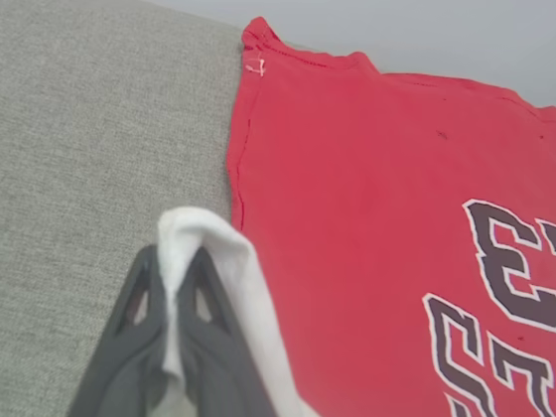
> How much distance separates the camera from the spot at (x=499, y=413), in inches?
8.0
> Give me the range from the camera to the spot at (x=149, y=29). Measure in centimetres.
33.8
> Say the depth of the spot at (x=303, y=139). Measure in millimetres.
289
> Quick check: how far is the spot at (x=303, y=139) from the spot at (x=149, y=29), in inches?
5.7
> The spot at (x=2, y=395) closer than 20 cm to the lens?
yes
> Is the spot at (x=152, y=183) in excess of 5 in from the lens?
yes
